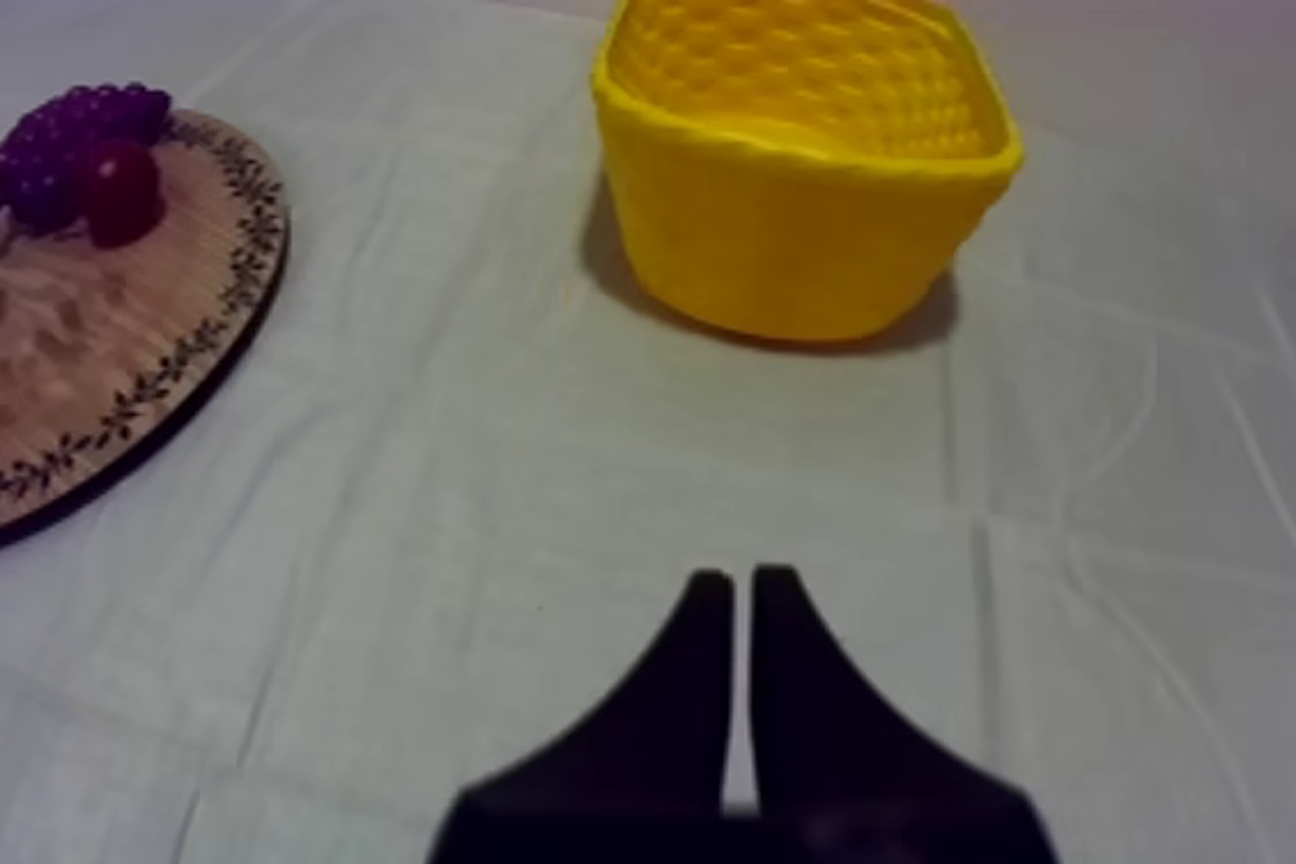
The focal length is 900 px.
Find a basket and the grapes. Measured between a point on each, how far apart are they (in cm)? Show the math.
Basket: at (796, 205), depth: about 32.5 cm
Grapes: at (74, 129), depth: about 32.5 cm
Offset across the image: about 36.5 cm
Depth offset = 32.5 - 32.5 = 0.0 cm
Distance = sqrt(offset across the image^2 + depth offset^2) = sqrt(36.5^2 + 0.0^2) = 36.5 cm
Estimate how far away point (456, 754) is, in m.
0.24
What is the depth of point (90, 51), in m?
0.45
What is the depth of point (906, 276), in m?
0.37
